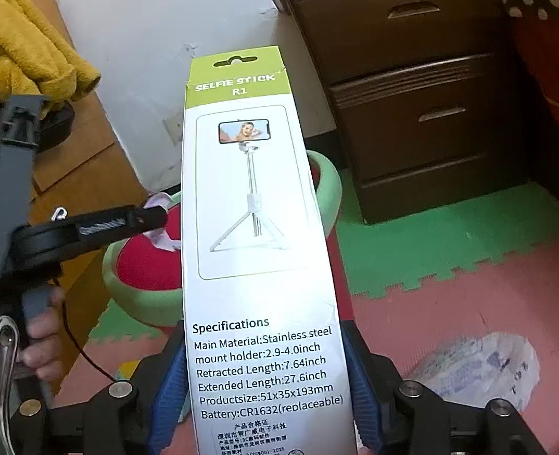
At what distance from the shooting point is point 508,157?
53.5 centimetres

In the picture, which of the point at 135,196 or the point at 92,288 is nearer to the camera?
the point at 92,288

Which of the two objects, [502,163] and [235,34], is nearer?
[502,163]

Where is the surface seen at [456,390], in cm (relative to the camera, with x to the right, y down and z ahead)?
(16.2, 14.4, 22.9)

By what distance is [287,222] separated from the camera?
11.2 cm

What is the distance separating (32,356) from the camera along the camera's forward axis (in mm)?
133

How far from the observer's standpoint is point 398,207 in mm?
622

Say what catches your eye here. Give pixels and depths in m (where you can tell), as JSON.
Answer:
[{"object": "yellow towel", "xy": [3, 36]}, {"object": "crumpled white wrapper", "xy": [477, 364], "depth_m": 0.254}, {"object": "basin", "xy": [143, 260], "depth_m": 0.343}]

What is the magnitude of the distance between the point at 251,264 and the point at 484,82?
610 mm

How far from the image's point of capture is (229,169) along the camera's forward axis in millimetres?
121

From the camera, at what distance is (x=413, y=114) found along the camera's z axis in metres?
0.522

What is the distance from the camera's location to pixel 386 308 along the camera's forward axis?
45.2 centimetres

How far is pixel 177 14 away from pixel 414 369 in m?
1.017

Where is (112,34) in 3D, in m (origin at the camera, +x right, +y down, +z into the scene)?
(-0.522, -0.623, 0.782)

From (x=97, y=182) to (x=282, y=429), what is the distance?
0.922m

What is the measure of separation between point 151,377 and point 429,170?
0.615 m

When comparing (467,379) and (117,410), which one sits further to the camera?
(467,379)

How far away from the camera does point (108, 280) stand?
0.840 feet
